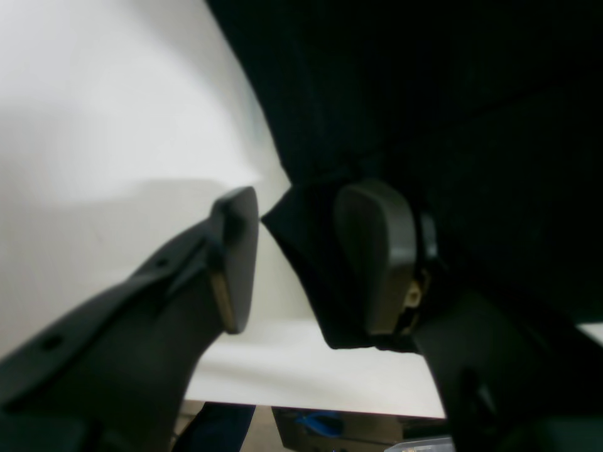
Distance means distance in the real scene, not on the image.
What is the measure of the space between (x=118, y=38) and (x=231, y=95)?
4.8 cm

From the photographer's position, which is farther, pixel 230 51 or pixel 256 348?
pixel 256 348

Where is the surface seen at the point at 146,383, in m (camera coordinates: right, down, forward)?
(-0.031, 0.032, 0.071)

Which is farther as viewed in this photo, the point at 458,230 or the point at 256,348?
the point at 256,348

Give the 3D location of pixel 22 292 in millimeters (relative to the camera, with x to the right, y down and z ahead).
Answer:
(-167, 40, 211)

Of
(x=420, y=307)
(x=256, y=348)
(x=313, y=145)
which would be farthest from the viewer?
(x=256, y=348)

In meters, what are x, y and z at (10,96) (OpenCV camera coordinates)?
(-0.128, -0.057, 0.156)

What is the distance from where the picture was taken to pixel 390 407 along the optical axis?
0.526ft

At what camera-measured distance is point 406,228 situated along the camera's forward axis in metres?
0.081

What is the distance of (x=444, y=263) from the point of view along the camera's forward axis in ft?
0.254

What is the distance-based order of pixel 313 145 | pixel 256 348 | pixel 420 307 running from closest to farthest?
pixel 420 307 < pixel 313 145 < pixel 256 348

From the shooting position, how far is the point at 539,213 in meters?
0.113

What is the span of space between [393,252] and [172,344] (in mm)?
55

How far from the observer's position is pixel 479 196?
0.115m

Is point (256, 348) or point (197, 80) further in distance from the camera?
point (256, 348)

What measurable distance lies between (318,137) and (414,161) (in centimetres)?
3.4

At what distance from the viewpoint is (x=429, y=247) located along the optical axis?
80mm

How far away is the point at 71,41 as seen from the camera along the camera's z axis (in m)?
0.135

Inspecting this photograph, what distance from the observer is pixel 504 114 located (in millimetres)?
105

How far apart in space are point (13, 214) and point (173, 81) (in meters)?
0.128

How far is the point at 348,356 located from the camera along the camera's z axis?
15.6 centimetres

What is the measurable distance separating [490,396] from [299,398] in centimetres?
13.3

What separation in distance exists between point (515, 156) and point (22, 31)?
192 millimetres
